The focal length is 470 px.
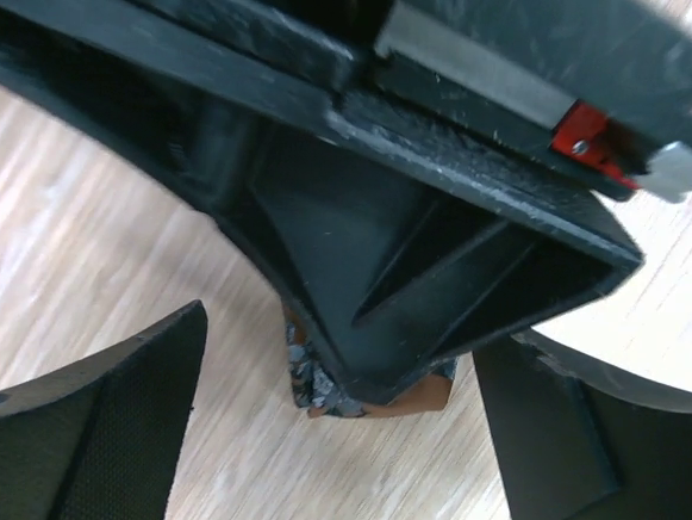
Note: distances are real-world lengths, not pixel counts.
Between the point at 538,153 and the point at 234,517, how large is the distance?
15.7 centimetres

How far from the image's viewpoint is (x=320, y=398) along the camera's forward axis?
0.13 meters

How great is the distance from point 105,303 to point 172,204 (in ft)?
0.14

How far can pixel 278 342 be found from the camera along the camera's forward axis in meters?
0.16

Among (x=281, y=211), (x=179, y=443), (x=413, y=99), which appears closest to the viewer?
(x=413, y=99)

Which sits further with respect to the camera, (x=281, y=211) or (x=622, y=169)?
(x=281, y=211)

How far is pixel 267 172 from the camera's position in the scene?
0.251ft

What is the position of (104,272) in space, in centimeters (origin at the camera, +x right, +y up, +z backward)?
(-8.4, -0.4, -16.2)

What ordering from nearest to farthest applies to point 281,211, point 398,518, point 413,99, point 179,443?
point 413,99, point 281,211, point 179,443, point 398,518

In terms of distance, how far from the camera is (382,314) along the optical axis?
10.0 centimetres

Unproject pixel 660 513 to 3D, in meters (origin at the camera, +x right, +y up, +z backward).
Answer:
(0.045, -0.036, -0.066)

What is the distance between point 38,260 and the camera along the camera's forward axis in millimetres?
163

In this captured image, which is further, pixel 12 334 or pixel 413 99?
pixel 12 334

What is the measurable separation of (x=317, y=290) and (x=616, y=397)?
0.06 meters

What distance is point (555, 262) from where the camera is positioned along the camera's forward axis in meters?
0.08

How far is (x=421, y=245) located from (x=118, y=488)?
75 millimetres

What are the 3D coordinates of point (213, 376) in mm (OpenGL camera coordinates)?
(-45, -40, -161)

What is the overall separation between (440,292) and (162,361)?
0.07 meters

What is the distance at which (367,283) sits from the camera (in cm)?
9.5

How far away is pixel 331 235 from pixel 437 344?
4.0cm

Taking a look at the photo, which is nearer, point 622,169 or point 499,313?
point 622,169

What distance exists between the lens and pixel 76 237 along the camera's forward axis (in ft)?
0.53

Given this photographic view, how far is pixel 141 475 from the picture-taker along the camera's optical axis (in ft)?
0.33
